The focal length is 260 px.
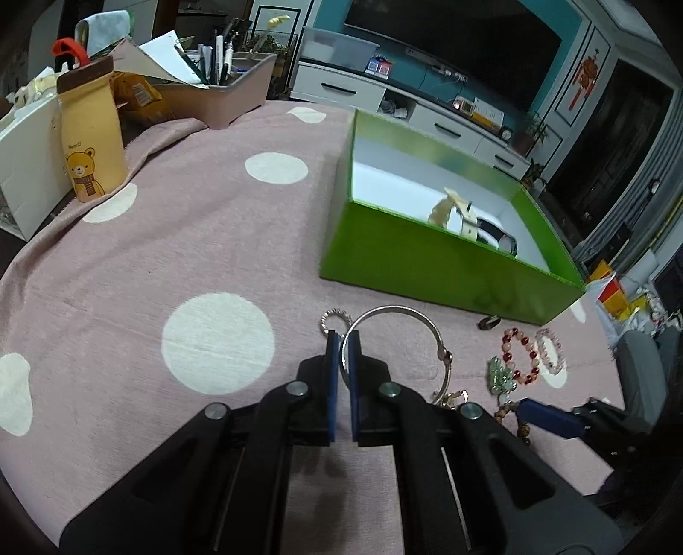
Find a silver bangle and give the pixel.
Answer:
(401,314)

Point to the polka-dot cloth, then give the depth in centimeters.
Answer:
[171,239], 17.3 centimeters

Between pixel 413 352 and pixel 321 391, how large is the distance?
0.115m

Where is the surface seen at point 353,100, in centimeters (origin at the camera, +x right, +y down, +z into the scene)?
(8.0, -114.2, 149.4)

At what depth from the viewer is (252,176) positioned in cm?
24.9

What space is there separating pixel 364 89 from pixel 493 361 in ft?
5.823

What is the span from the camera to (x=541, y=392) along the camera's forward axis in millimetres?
184

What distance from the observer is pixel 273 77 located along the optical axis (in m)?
1.333

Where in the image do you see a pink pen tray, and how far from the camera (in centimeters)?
(214, 98), 26.5 centimeters

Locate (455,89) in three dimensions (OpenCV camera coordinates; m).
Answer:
(0.906, -1.453, 1.580)

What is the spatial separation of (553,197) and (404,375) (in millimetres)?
3100

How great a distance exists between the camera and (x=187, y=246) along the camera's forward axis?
0.573 feet

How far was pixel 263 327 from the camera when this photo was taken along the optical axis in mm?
157

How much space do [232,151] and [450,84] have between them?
2.103 metres

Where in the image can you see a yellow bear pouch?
(90, 141)

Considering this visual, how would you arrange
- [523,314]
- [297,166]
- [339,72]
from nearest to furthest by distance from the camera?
[523,314] < [297,166] < [339,72]

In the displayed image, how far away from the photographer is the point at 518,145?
1768 millimetres

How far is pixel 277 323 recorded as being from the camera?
0.162 m

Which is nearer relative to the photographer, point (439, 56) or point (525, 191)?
point (525, 191)

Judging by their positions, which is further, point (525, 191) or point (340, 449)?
point (525, 191)

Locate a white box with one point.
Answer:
(26,171)

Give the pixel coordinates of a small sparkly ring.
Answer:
[335,318]

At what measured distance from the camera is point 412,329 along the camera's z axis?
7.50 inches
